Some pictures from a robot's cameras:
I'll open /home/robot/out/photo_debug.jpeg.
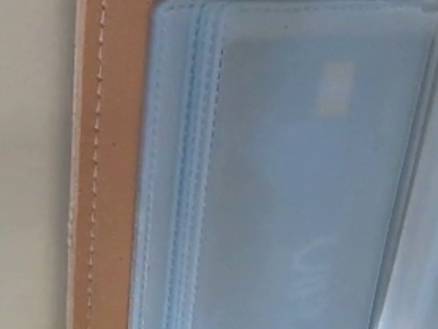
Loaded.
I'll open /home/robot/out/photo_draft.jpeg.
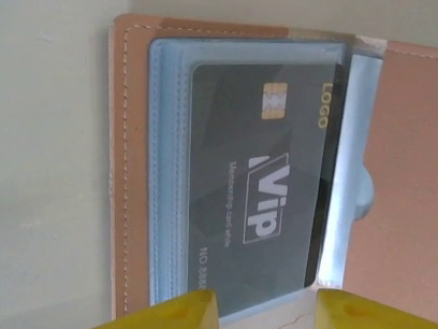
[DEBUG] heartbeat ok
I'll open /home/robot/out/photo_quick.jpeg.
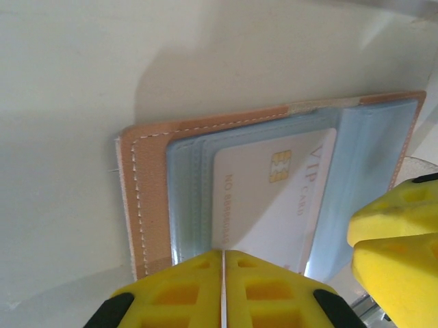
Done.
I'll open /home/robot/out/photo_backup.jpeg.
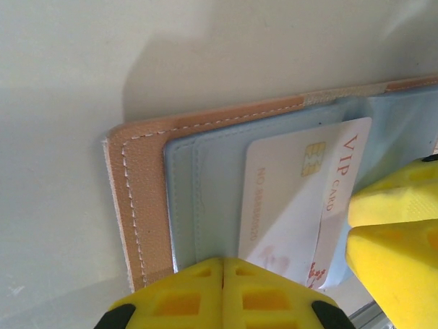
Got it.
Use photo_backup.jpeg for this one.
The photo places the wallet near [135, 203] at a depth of 2.7 in.
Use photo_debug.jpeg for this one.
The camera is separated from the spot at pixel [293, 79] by 4.6 in.
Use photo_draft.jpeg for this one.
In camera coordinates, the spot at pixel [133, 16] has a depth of 4.4 in.
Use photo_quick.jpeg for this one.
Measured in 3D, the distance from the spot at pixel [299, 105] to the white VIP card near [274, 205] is 1.5 in.
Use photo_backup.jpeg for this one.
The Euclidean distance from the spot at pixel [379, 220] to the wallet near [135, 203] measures 3.7 in.
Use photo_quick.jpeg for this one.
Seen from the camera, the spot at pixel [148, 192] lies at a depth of 2.9 in.
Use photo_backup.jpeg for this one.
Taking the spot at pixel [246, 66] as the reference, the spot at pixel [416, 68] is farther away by 1.7 in.
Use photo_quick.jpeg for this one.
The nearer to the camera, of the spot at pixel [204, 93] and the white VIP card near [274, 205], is the spot at pixel [204, 93].
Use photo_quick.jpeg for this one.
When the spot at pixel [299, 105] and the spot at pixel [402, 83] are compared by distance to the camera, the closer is the spot at pixel [299, 105].
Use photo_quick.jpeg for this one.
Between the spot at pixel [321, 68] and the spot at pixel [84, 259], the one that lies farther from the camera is the spot at pixel [321, 68].
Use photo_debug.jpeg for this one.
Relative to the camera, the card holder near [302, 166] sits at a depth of 4.9 in.
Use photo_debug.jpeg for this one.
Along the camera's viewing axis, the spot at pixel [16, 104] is 3.9 in out.
